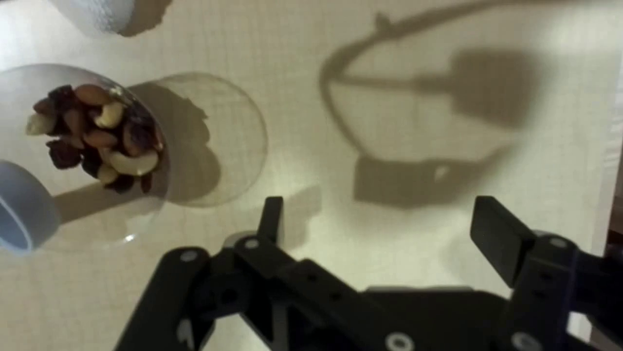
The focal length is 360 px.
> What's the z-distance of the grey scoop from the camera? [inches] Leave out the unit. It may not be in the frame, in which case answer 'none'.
5.4
